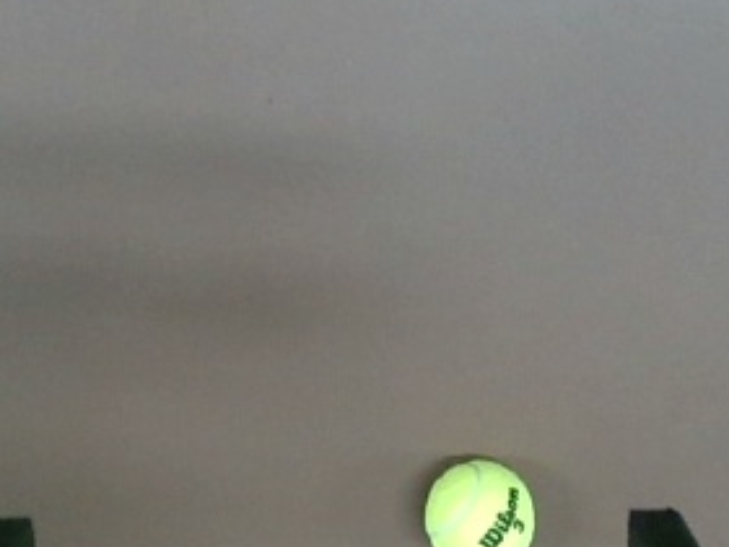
Please estimate how far pixel [338, 58] lies from pixel [603, 268]. Measure in cm.
21.1
Can you tell how far pixel [105, 244] is from the camera (cm)?
64.2
I need to know if pixel [265, 37] is closer than 100 cm to the camera.
yes
Say the depth of pixel [393, 309]. Measure in cm.
64.4
What's the camera's distance to pixel [50, 429] (cm)?
67.9
